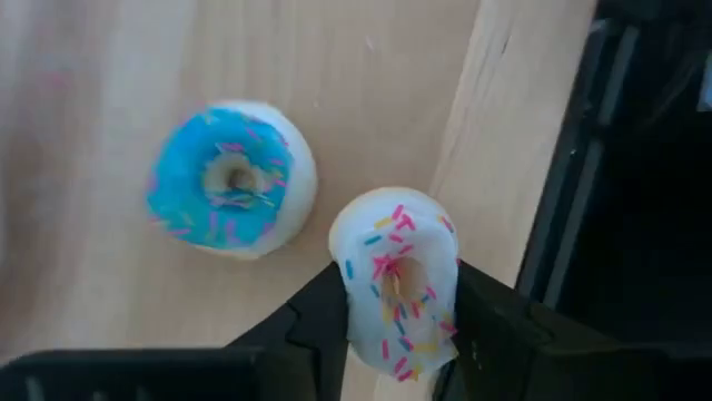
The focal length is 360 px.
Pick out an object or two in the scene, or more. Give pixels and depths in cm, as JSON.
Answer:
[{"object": "small blue donut", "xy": [231, 179], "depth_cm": 10.6}, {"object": "whitish donut", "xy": [397, 280], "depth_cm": 9.5}]

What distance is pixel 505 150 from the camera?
13.8 centimetres

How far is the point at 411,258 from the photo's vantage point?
0.300 feet

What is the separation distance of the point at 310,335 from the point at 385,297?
3.2 centimetres

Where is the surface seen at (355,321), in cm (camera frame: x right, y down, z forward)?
(-0.1, 2.9, 9.0)

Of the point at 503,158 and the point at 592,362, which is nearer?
the point at 592,362

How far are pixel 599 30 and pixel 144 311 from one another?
195 mm

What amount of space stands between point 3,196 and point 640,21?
0.225 m

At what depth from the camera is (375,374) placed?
13.5 centimetres

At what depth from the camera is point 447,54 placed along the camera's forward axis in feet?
0.426

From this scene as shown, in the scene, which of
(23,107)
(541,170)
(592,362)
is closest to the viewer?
(592,362)

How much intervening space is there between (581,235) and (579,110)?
0.164ft

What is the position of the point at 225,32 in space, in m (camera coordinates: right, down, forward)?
(-0.044, -0.056, 0.118)

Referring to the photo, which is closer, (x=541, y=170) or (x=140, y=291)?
(x=140, y=291)

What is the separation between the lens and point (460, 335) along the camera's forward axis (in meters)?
0.090

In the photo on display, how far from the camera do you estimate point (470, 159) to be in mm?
135

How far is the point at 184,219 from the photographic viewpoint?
3.95 inches

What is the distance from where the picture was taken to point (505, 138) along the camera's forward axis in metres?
0.137
